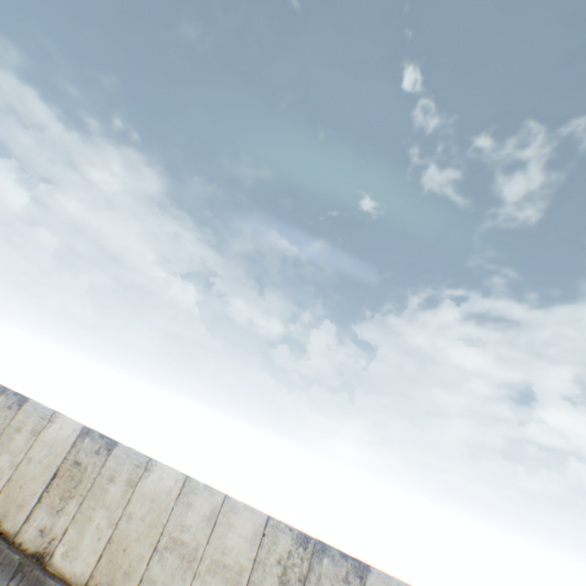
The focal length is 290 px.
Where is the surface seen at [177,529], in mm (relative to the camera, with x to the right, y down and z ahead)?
(-2908, 5942, 7355)

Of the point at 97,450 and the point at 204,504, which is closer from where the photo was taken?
the point at 204,504

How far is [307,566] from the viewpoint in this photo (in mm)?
6750

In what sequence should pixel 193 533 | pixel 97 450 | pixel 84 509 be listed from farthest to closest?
pixel 97 450 → pixel 84 509 → pixel 193 533

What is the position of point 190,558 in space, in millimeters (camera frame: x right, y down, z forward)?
(-2457, 6379, 7051)

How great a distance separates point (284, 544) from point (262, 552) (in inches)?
21.6

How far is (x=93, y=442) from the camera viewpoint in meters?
8.61

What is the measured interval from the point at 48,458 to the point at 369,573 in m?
9.18

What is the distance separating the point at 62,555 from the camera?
735 cm

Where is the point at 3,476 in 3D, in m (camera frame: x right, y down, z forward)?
(-8.32, 5.27, 8.41)

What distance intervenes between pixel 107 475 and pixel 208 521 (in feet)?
10.4

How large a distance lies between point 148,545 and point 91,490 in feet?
7.37

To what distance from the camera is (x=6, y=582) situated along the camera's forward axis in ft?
23.5

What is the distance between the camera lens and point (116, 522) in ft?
24.8

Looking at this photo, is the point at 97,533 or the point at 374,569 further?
the point at 97,533

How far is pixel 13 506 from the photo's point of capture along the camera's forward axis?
8.01 meters

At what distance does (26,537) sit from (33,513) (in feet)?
1.64

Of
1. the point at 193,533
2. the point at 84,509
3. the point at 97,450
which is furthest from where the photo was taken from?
the point at 97,450

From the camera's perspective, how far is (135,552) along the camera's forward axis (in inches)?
284

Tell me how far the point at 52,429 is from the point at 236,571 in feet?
22.2

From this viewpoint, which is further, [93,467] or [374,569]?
[93,467]

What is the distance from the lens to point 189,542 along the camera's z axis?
7.20 meters

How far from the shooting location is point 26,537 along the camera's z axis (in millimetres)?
7625
